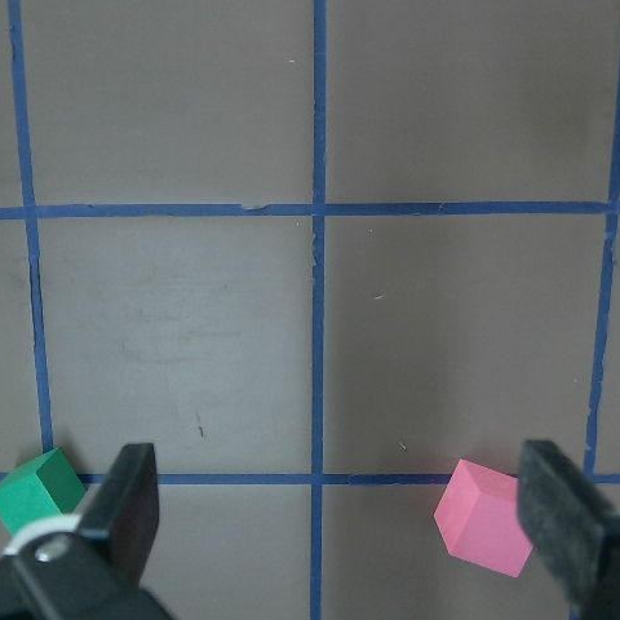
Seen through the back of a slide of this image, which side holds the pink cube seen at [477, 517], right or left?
Left
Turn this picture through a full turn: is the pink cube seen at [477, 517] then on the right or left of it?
Right
